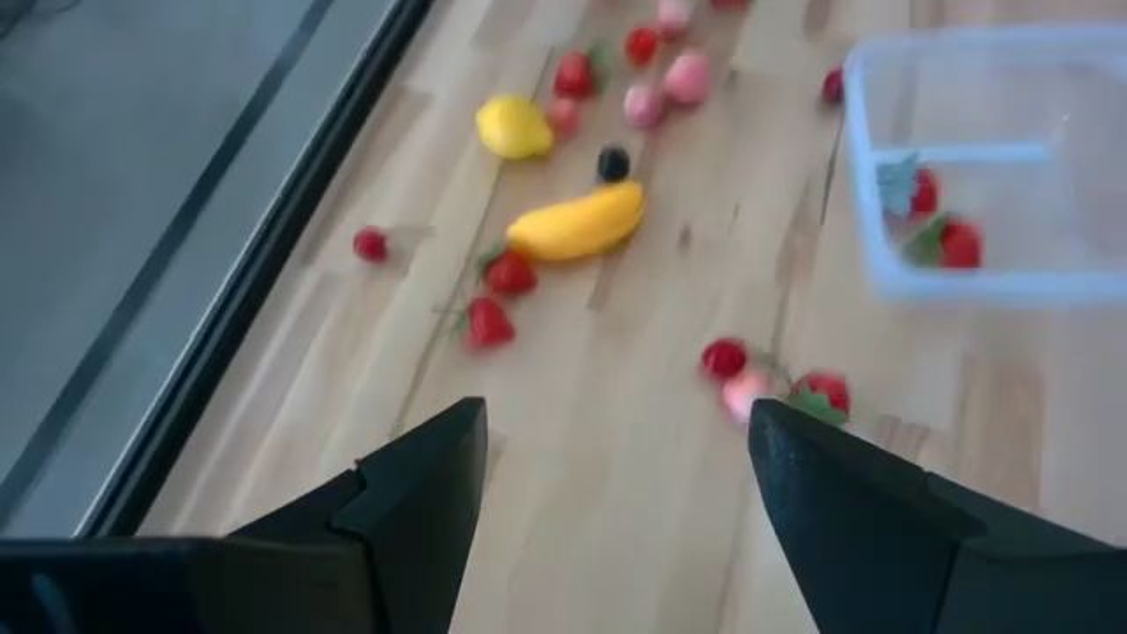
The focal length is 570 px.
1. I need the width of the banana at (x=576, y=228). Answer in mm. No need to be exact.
37
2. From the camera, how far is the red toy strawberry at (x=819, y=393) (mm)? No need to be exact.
309
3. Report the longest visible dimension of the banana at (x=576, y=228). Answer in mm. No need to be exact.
88
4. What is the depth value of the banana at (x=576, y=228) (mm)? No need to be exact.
364
